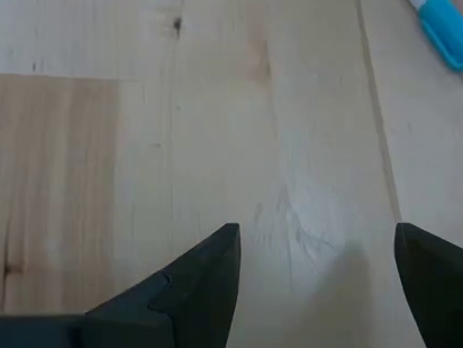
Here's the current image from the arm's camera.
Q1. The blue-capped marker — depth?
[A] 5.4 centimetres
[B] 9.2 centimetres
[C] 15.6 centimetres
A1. C

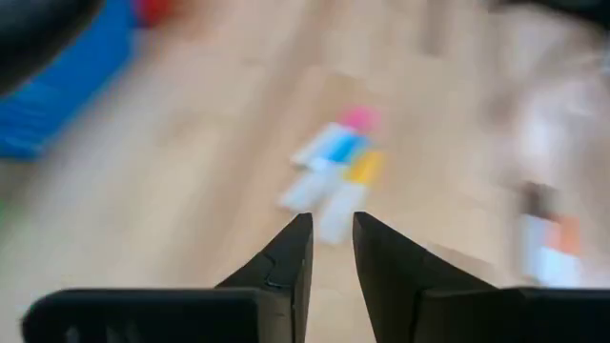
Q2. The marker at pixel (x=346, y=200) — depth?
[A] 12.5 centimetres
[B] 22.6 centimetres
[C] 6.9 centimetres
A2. B

